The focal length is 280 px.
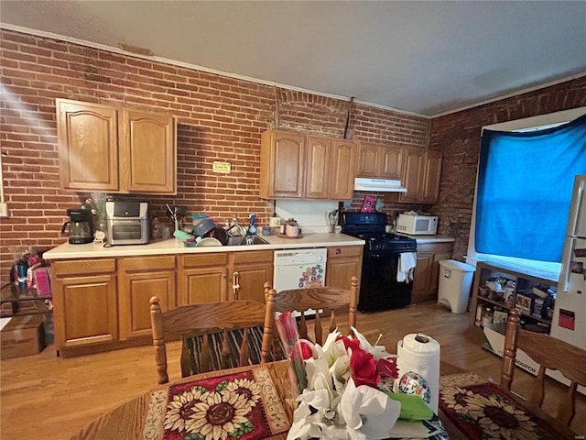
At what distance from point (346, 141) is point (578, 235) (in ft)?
7.32

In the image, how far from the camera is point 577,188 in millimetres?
2135

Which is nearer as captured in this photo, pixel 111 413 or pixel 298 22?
pixel 111 413

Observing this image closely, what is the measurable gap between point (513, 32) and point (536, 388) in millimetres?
2320

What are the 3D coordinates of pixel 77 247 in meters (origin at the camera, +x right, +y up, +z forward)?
(-1.77, -0.23, 2.30)

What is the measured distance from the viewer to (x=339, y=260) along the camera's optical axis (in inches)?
125

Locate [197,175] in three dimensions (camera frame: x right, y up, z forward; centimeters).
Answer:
(-104, 48, 304)

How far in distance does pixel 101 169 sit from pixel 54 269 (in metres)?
0.87

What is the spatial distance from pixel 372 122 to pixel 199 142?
7.65ft

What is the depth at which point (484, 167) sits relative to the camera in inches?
134

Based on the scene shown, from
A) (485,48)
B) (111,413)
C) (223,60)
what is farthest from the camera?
(223,60)

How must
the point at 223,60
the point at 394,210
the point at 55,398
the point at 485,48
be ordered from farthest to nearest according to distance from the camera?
1. the point at 394,210
2. the point at 223,60
3. the point at 485,48
4. the point at 55,398

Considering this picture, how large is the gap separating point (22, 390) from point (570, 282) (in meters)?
4.02

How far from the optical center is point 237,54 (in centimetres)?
260

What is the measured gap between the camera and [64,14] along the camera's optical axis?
208 cm

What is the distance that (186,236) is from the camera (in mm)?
2715

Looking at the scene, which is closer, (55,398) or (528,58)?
(55,398)

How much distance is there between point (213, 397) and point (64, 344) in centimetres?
206

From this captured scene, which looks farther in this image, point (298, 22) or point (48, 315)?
point (48, 315)

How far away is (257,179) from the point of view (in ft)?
10.9

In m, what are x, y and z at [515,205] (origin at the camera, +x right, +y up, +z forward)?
(2.44, 0.16, 3.07)

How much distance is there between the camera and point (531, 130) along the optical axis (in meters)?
3.03

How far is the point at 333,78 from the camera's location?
3.04 m
